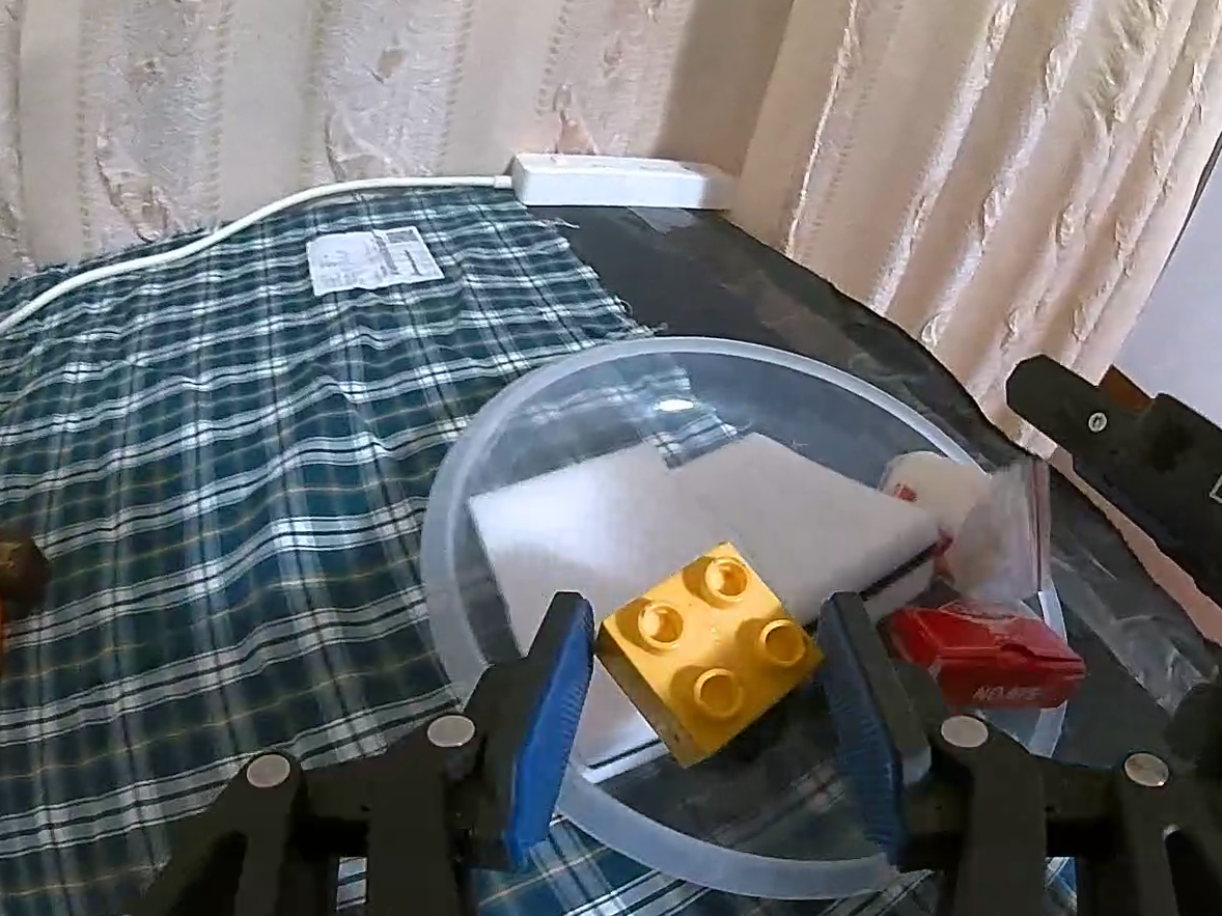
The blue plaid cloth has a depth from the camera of 8.2 in.
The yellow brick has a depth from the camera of 4.4 in.
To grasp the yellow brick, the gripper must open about 1.3 in.
